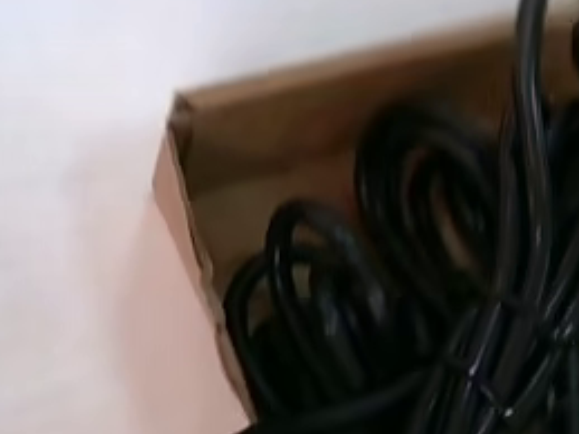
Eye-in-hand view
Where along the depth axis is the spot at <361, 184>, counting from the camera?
~26.1 cm
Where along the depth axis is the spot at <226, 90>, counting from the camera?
~22.1 cm
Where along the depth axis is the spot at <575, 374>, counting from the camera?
~22.8 cm
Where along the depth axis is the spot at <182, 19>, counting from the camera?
~29.8 cm
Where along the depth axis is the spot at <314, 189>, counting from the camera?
~27.7 cm
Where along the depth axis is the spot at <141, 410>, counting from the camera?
~23.9 cm
